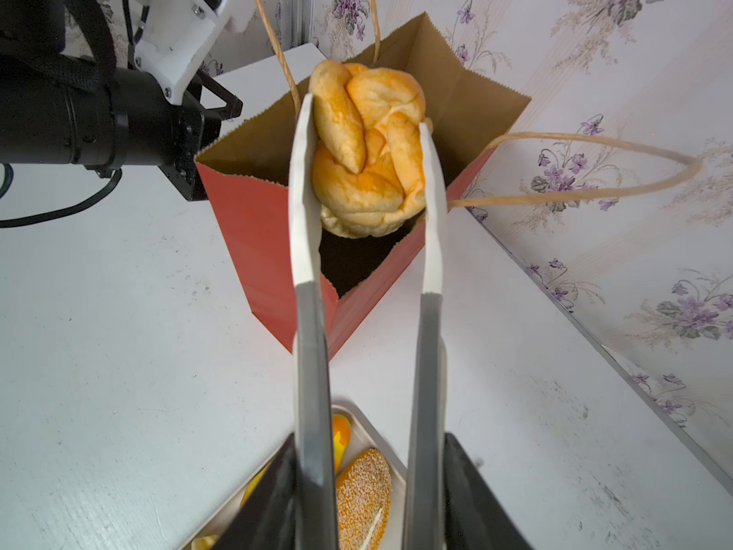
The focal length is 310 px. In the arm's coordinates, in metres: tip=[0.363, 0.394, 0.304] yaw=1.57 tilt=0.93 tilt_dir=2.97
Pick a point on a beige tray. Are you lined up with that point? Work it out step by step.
Beige tray: at (364, 436)
Spot straight below the gripper: (308, 437)
Offset right in the picture ~ 0.066 m
Offset up in the picture ~ 0.002 m
Picture right, in the arm's axes = (cos(yaw), sin(yaw)) = (cos(1.57), sin(1.57)) = (0.001, 1.000)
Picture up, in the arm's axes = (-sin(yaw), cos(yaw)) = (-1.000, 0.001)
Move = offset right * picture right + offset up * picture up = 0.066 * (0.001, 1.000) + 0.002 * (-1.000, 0.001) = (-0.002, 0.066) m
Target = tip + move = (0.363, 0.394) + (-0.002, 0.066) = (0.361, 0.460) m
Length of the move = sqrt((-0.002)**2 + 0.066**2) = 0.066 m
Lined up (within 0.02 m)? 0.066 >= 0.02, so no
